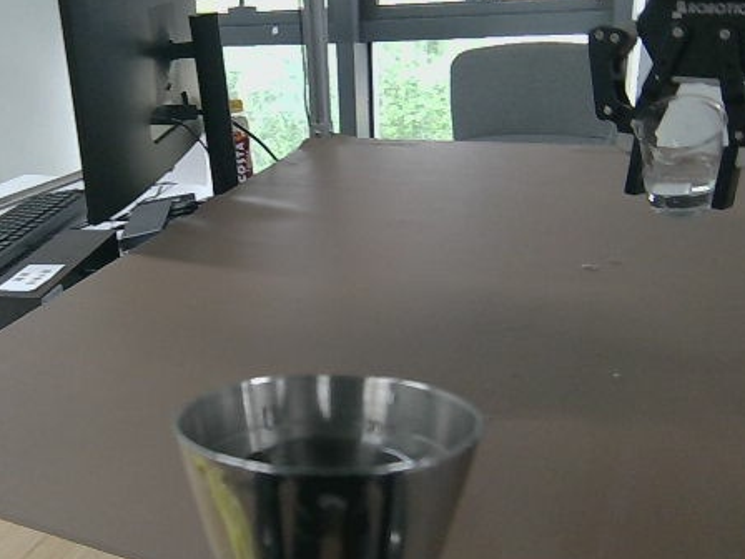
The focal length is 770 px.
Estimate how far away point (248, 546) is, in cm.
11.0
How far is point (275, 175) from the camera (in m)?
1.13
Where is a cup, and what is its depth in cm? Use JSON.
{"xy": [679, 130], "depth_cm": 45.9}
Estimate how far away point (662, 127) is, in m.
0.46
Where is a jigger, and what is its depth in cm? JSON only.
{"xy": [326, 479], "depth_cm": 10.5}
